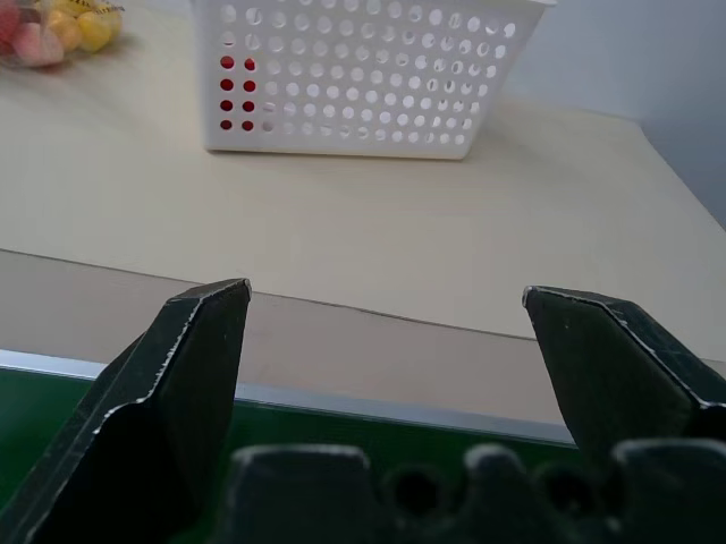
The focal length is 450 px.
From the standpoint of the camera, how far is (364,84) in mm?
295

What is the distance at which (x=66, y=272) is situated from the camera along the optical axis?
0.703 ft

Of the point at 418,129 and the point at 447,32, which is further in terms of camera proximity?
the point at 418,129

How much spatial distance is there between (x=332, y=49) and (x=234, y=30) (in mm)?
59

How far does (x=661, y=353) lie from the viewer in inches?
2.50

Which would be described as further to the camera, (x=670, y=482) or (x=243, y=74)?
(x=243, y=74)

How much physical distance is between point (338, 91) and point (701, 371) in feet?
0.900

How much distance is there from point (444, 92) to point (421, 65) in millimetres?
29

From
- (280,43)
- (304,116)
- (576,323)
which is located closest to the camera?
(576,323)

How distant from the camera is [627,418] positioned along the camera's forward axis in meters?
0.067

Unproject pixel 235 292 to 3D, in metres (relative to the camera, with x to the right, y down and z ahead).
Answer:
(-0.024, 0.004, 0.088)

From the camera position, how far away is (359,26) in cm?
26.9

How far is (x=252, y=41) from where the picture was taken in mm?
259

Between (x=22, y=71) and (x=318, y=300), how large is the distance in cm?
32.9

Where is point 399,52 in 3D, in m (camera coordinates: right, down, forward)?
(0.027, -0.141, 0.288)

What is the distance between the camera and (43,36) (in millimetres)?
326

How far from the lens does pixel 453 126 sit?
13.31 inches

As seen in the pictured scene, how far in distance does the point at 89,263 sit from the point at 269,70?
0.501ft

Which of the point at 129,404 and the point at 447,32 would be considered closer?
the point at 129,404

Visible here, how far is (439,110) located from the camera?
0.325 m

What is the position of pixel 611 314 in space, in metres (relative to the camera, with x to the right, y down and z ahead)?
(0.041, 0.007, 0.072)

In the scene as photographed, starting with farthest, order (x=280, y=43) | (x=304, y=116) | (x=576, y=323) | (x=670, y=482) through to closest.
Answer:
(x=304, y=116), (x=280, y=43), (x=576, y=323), (x=670, y=482)
